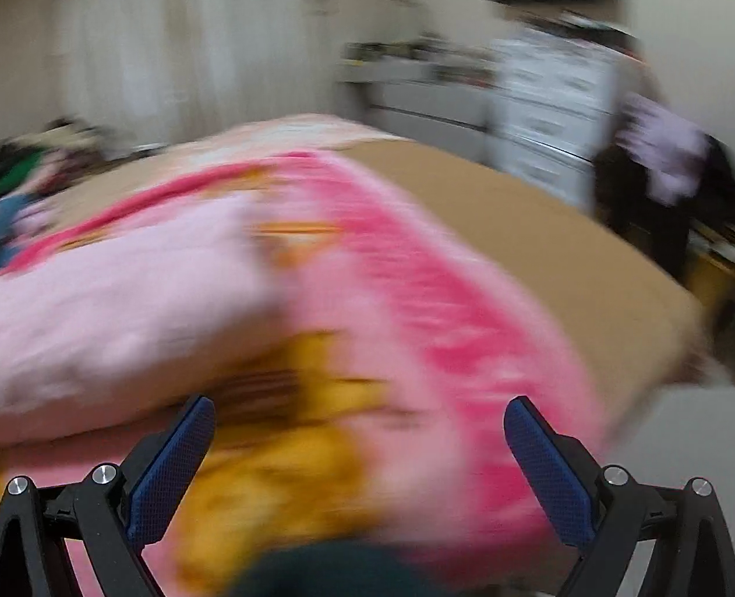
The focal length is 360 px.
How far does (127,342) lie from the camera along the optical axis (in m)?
0.20

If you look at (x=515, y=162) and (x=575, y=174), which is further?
(x=515, y=162)

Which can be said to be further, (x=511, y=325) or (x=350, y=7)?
(x=350, y=7)

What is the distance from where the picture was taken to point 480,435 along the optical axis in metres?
0.21

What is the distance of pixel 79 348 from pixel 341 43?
3.20 meters

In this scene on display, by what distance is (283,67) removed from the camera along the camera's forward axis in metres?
2.42

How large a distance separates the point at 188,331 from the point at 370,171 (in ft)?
1.91

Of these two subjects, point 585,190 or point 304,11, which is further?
point 304,11

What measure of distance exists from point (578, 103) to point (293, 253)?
1.18 m

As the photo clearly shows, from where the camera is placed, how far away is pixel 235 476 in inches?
7.85

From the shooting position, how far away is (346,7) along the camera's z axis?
2.31 m

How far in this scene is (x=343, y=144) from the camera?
947mm

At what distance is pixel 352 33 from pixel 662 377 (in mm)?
3265

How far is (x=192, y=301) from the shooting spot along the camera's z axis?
0.21m

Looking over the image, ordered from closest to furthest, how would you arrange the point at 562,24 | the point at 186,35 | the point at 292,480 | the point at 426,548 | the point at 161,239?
the point at 426,548
the point at 292,480
the point at 161,239
the point at 562,24
the point at 186,35

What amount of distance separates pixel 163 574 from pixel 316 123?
5.018ft

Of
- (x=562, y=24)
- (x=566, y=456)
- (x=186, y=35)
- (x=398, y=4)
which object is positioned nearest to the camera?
(x=566, y=456)

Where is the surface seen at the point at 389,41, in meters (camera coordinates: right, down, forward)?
(0.199, -2.205, 2.482)

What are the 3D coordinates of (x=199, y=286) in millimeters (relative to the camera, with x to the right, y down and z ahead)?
(-107, -8, 211)

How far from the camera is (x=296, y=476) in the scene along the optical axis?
0.20 m

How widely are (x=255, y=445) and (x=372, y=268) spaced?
23.0cm

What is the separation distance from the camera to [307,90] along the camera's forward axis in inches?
102.44

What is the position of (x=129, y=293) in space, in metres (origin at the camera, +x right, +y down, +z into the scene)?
(-0.183, -0.004, 0.232)
